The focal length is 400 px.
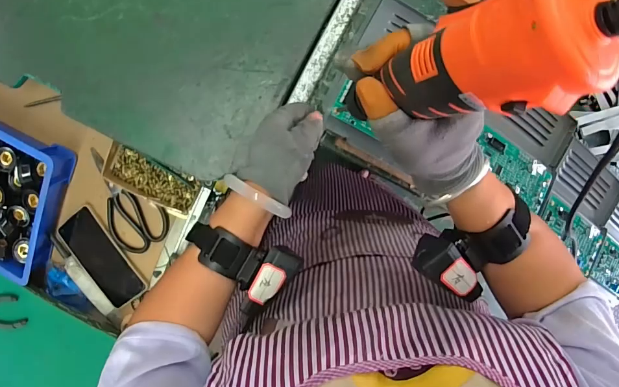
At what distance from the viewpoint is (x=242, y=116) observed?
455 millimetres

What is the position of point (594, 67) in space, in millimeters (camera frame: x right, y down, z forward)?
(81, -36, 88)

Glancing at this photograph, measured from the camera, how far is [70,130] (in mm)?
508

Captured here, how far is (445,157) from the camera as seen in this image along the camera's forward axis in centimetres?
22.8

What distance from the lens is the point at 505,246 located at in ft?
0.90

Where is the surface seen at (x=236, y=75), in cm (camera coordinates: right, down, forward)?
(-8.5, -13.7, 44.5)

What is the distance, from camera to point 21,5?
39.4 centimetres

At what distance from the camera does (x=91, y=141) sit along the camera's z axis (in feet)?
1.69

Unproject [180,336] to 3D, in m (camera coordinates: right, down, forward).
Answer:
(-0.106, 0.118, 0.302)

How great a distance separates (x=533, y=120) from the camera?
454mm

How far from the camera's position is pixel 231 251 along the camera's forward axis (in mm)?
336

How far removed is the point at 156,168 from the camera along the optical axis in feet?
1.67
